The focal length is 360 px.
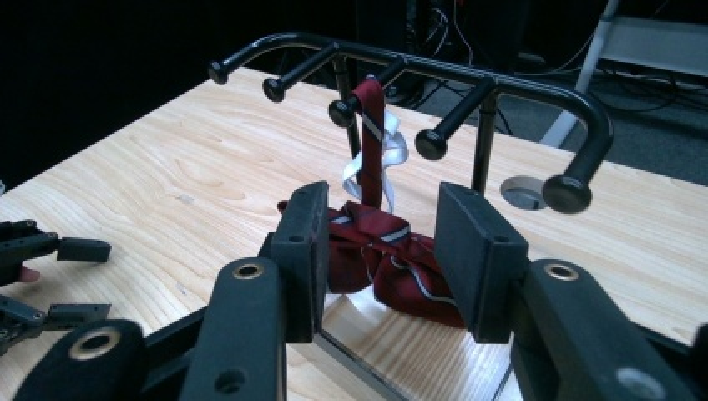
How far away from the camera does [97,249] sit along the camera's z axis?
1.141 ft

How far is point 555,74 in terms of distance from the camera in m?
1.659

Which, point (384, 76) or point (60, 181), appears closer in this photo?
point (384, 76)

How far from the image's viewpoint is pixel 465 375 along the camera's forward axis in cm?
24.0

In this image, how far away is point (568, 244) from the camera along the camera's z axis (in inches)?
12.26

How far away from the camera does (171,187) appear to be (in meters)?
0.433

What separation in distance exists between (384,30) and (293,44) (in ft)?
4.531

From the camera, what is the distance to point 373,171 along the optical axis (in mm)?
189

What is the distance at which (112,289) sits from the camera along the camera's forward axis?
335mm

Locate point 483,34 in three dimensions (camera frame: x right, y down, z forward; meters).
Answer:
(0.574, -0.732, 1.595)

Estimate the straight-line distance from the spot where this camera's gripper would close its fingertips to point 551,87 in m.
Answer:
0.090

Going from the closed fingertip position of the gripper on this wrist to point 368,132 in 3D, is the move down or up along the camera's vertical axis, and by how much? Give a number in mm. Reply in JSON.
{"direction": "up", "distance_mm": 38}

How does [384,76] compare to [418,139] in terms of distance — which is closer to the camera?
[418,139]

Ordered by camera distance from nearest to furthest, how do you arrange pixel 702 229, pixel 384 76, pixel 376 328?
pixel 384 76, pixel 376 328, pixel 702 229

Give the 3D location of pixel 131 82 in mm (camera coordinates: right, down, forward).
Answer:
(-634, -335, 1028)

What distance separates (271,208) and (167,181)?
15.3 cm

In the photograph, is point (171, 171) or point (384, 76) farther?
point (171, 171)

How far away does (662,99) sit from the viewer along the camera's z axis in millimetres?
1492

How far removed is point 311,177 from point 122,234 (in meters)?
0.211

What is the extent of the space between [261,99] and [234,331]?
1.815ft

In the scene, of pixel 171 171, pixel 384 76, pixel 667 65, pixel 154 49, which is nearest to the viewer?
pixel 384 76

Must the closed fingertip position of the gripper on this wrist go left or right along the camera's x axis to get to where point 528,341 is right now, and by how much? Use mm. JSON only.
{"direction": "right", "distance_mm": 25}

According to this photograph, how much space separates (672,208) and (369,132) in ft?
1.061

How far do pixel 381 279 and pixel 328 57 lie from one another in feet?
0.460

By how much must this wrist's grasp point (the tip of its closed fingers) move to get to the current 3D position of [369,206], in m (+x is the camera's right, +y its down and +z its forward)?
(0.000, -0.003, 0.090)

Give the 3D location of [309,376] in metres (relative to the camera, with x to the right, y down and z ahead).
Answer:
(-0.031, 0.126, 0.259)

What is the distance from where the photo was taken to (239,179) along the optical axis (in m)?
0.429
